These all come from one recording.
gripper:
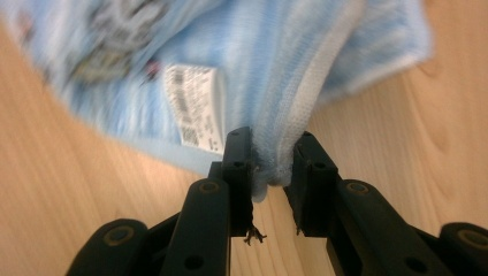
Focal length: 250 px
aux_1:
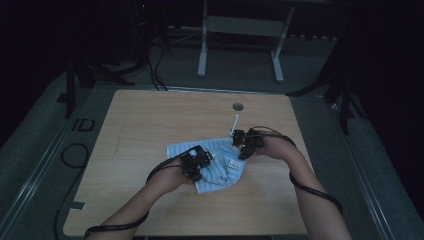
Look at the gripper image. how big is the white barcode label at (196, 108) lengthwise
49 mm
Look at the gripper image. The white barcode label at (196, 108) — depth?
141 mm
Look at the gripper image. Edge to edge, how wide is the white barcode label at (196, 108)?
31 mm
